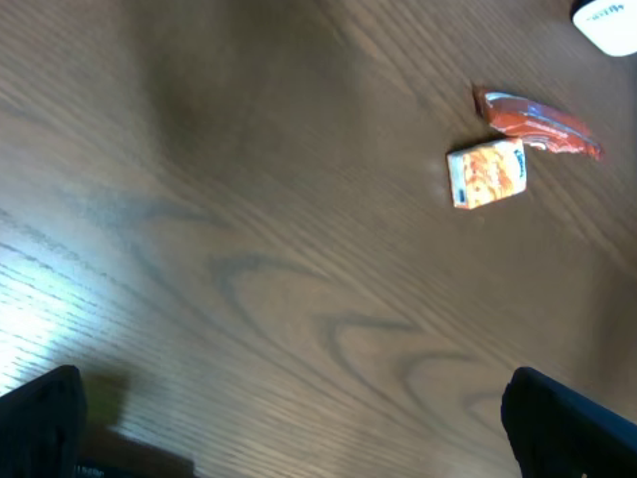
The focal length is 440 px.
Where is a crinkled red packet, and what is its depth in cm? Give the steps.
Location: (528, 120)
Opposite edges: (530, 143), (543, 105)
Apparent size = sqrt((543 - 530)^2 + (143 - 105)^2) = 40 px
Real size: about 4.2 cm
Depth = focal length * real size / apparent size = 440 * 4.2 / 40 = 46.2 cm
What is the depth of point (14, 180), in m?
0.293
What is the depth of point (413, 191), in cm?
41.2
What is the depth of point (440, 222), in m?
0.428
